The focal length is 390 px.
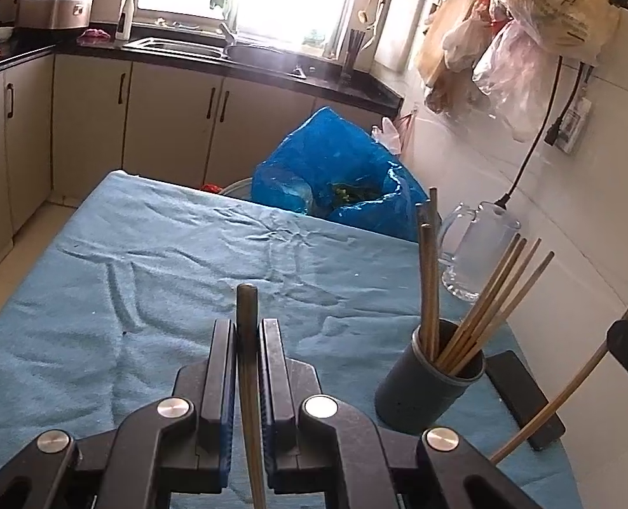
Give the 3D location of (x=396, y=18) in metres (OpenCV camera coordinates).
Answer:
(0.414, -1.039, 1.495)

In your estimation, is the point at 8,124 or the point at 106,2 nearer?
the point at 8,124

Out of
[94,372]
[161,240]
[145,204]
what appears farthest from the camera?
[145,204]

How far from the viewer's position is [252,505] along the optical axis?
0.881ft

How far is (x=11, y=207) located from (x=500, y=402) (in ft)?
5.37

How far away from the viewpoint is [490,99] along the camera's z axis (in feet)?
2.37

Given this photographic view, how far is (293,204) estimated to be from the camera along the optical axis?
2.860 feet

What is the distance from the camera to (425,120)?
1265 millimetres

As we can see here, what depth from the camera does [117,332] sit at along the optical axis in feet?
1.17

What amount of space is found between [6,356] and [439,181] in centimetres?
113.6

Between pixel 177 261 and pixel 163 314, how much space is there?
0.10 m

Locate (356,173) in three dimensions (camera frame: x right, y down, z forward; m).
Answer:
(0.107, -0.197, 0.947)

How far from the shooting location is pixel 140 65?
1.27 metres

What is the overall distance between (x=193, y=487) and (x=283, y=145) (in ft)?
2.65

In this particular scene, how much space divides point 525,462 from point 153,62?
1.60 m

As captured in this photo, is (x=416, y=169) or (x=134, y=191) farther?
(x=416, y=169)

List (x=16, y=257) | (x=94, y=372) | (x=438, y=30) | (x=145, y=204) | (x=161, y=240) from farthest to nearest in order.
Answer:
1. (x=16, y=257)
2. (x=438, y=30)
3. (x=145, y=204)
4. (x=161, y=240)
5. (x=94, y=372)

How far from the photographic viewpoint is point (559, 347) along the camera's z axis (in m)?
0.60

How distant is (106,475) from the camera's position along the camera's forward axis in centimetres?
5.6

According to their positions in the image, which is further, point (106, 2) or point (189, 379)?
point (106, 2)

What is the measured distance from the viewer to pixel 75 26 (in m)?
1.15

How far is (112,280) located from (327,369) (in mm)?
265

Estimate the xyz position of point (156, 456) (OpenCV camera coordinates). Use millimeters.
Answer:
(-29, 40, 64)
